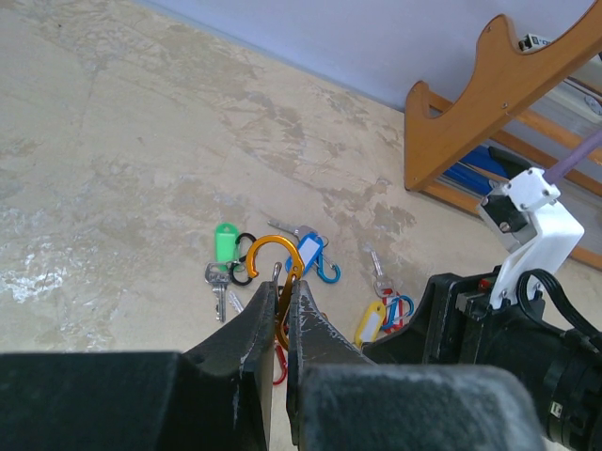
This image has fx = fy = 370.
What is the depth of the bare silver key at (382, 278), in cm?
40.5
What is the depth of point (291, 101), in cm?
45.4
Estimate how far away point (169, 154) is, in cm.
35.3
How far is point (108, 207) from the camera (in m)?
0.307
